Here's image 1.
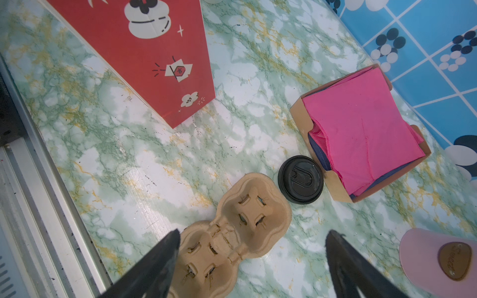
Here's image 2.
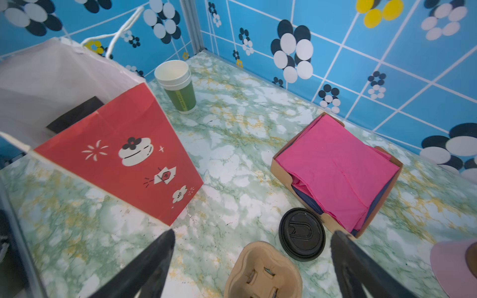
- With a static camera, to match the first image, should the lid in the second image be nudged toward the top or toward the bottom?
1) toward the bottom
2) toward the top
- 2
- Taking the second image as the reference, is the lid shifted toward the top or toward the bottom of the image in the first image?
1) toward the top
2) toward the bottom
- 1
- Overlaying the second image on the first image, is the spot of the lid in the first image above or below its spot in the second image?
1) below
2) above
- 2
